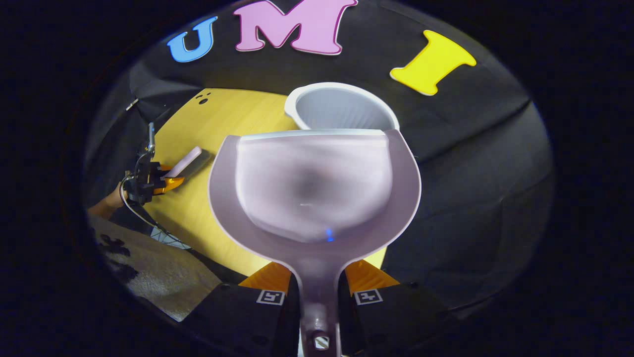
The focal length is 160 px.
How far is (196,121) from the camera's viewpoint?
1.496 ft

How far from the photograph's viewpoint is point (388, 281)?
78 millimetres

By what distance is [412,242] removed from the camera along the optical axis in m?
0.608

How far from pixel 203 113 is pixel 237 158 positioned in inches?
22.63

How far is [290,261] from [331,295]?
45mm

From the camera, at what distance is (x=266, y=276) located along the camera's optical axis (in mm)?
91

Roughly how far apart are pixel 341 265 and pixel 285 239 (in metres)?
0.069

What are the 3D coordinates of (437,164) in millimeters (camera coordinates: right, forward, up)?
(459, 479, 79)

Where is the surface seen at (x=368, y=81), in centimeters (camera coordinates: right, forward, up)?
(15.0, 36.1, 34.1)

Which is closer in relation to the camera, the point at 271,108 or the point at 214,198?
the point at 214,198

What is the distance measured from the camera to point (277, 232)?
15.6cm

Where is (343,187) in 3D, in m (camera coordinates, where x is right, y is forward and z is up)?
(0.027, 0.169, -0.006)

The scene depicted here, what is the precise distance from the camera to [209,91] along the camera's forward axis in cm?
52.4

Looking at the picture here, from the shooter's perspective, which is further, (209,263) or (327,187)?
(209,263)

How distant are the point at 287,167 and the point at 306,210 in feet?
0.186

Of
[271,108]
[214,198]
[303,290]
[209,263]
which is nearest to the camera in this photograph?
[303,290]

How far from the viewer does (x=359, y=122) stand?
380mm

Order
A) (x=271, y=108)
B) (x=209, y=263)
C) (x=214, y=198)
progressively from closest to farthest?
1. (x=214, y=198)
2. (x=209, y=263)
3. (x=271, y=108)

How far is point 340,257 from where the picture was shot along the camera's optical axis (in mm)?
116

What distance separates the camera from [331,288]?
8.4cm

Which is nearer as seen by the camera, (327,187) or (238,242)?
(238,242)

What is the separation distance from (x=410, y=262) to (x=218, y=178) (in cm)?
87.0

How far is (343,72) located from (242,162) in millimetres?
423
